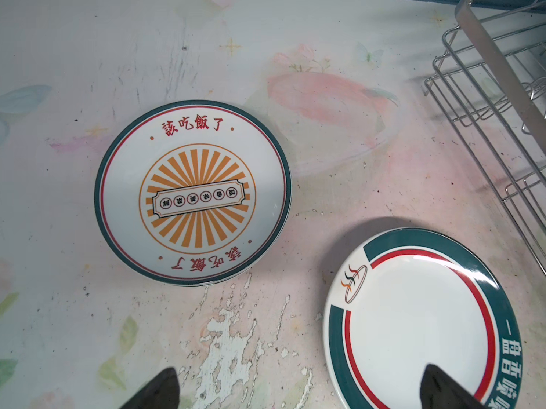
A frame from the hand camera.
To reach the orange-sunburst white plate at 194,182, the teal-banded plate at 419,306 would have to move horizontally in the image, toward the left.
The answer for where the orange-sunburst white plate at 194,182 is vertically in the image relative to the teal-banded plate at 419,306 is up.
